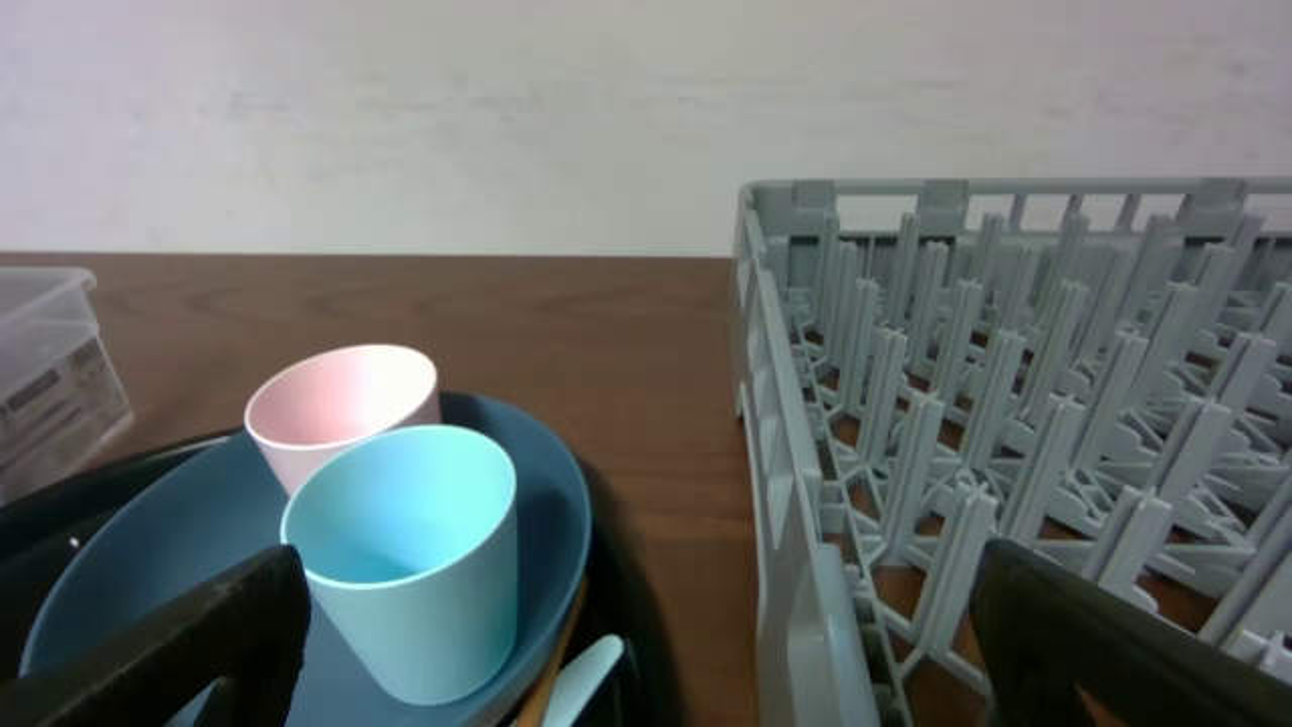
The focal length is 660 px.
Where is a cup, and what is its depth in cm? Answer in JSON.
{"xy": [400, 513], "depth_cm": 25.4}
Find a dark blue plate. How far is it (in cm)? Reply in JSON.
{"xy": [198, 524], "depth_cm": 29.2}
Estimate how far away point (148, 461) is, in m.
0.347
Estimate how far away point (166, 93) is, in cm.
58.1
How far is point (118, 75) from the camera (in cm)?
57.7
